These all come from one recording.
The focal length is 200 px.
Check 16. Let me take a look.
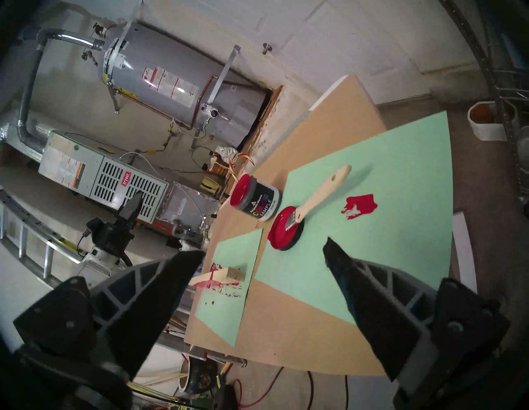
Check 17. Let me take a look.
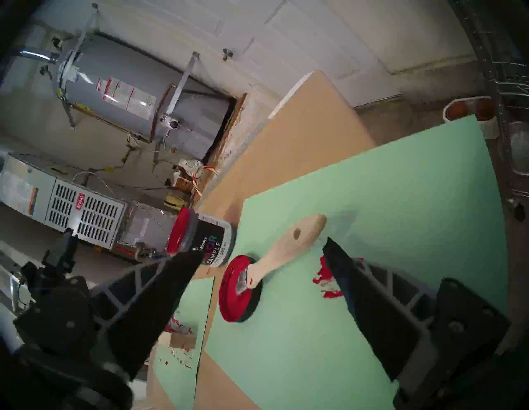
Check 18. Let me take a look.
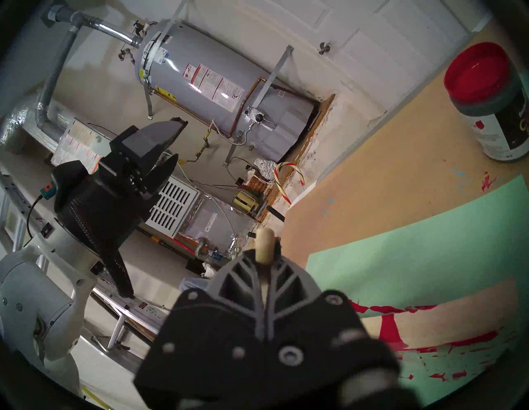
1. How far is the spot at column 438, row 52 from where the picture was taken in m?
about 0.740 m
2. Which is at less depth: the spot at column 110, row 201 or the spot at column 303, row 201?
the spot at column 110, row 201
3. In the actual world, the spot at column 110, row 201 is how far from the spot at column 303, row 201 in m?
about 0.366 m
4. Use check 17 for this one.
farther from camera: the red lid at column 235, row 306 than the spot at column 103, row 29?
no
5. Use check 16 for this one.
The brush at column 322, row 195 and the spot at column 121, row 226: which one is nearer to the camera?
the brush at column 322, row 195
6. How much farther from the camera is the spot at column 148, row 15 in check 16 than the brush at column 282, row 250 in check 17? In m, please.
1.165 m
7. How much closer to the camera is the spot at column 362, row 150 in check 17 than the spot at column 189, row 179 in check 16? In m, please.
2.020 m
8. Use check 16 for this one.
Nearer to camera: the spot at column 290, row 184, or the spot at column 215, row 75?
the spot at column 290, row 184
